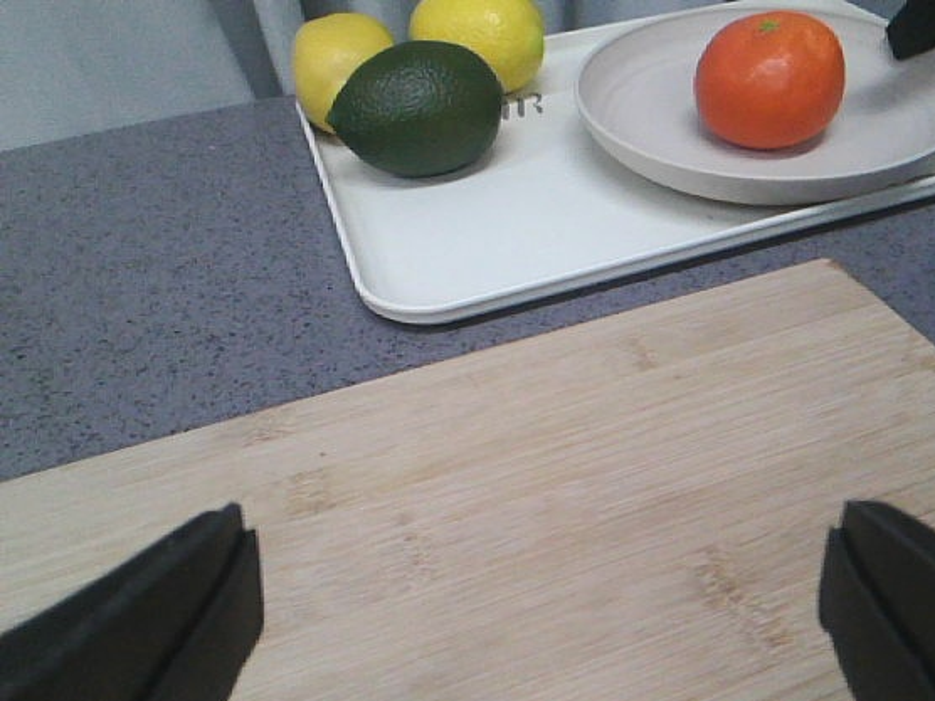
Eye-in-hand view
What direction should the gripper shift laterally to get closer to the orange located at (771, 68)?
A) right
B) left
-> A
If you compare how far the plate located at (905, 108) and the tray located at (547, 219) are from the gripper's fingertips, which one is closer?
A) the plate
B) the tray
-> B
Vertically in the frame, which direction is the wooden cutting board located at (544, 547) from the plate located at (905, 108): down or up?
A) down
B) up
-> A
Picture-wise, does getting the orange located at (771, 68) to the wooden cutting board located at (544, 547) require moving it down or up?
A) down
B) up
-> A
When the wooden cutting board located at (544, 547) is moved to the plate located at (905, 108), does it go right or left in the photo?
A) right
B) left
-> A
